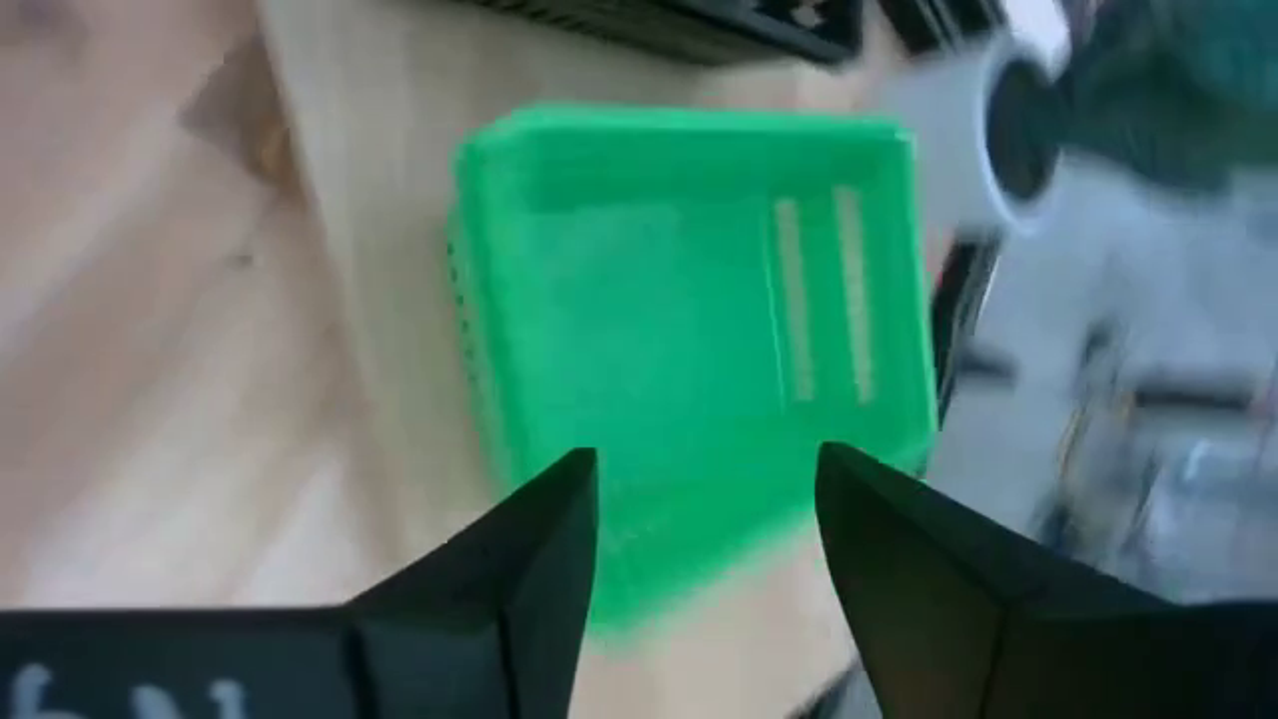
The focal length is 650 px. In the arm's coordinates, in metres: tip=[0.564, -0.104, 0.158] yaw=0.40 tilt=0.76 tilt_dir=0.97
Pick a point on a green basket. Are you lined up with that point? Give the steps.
Green basket: pixel (691, 300)
Going straight down, the gripper lands at: (430, 426)
Offset right in the image: about 0.093 m
Offset up in the image: about 0.045 m
Image right, in the arm's axes = (cos(yaw), sin(yaw)) = (cos(0.40), sin(0.40)) = (0.921, 0.389)
Image up, in the arm's axes = (-sin(yaw), cos(yaw)) = (-0.389, 0.921)
Move = offset right * image right + offset up * image up = 0.093 * (0.921, 0.389) + 0.045 * (-0.389, 0.921) = (0.068, 0.078) m
New position = tip + move = (0.564, -0.104) + (0.068, 0.078) = (0.632, -0.026) m
Length of the move = sqrt(0.068^2 + 0.078^2) = 0.103 m
Lined up (within 0.02 m)? 0.103 >= 0.02, so no
